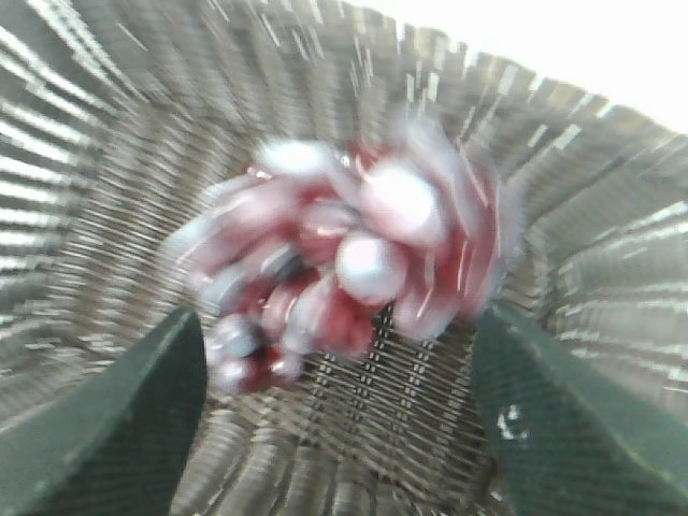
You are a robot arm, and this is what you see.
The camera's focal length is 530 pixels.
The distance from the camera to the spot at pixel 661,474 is 6.0 centimeters.
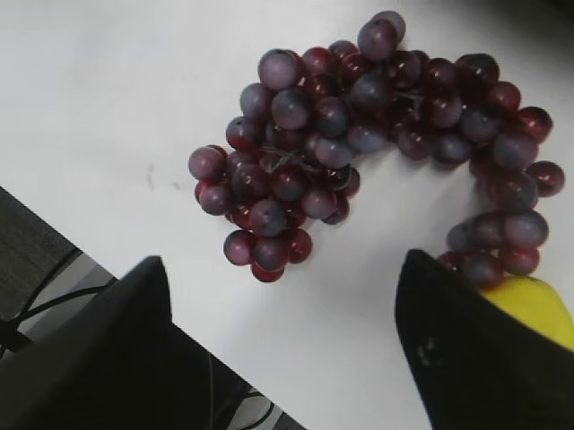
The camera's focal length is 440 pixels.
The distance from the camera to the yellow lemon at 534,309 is 18.9 centimeters.
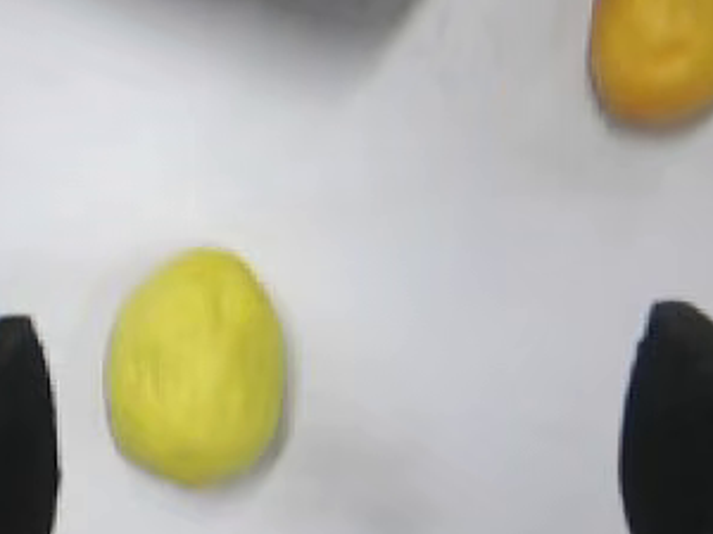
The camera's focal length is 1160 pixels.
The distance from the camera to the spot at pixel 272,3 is 45.7 centimeters.
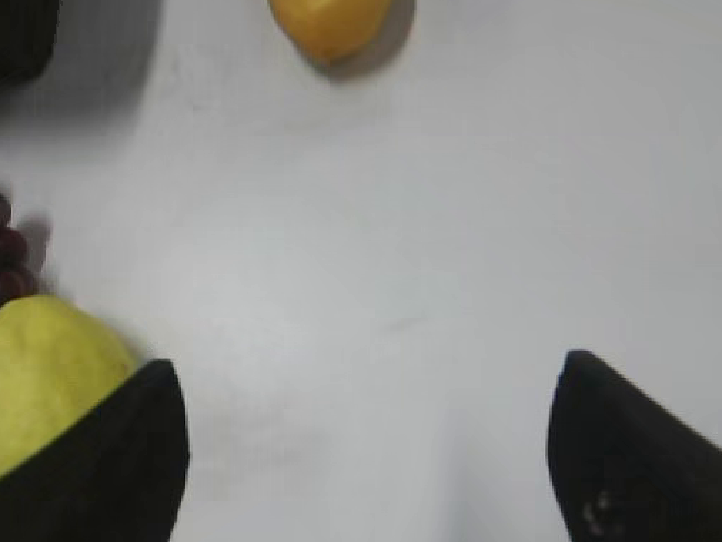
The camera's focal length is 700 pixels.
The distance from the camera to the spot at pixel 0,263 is 31.2 centimeters.
